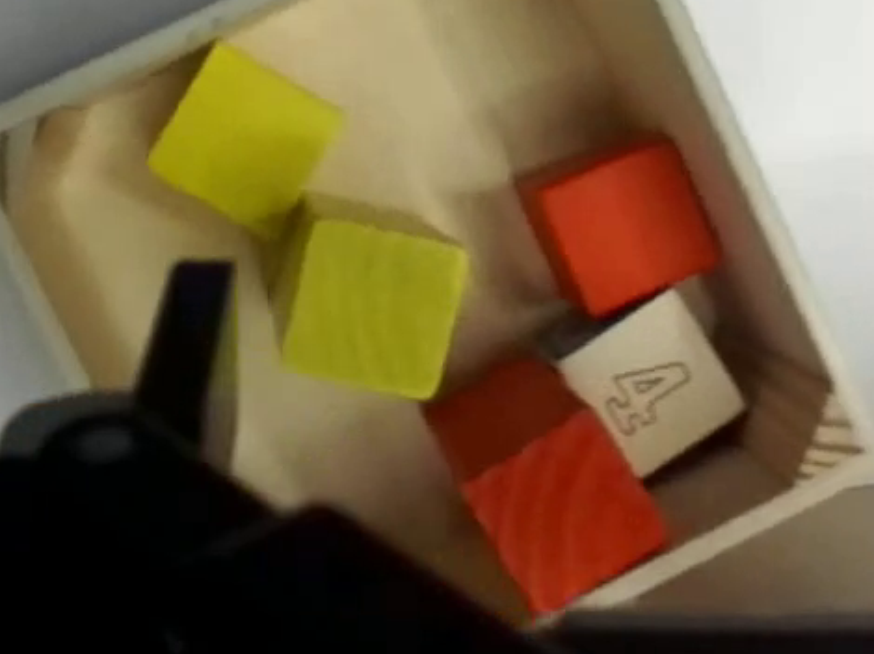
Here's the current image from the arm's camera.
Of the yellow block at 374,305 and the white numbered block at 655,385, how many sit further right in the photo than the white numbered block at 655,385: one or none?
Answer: None
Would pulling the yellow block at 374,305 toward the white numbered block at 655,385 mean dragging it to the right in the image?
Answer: Yes
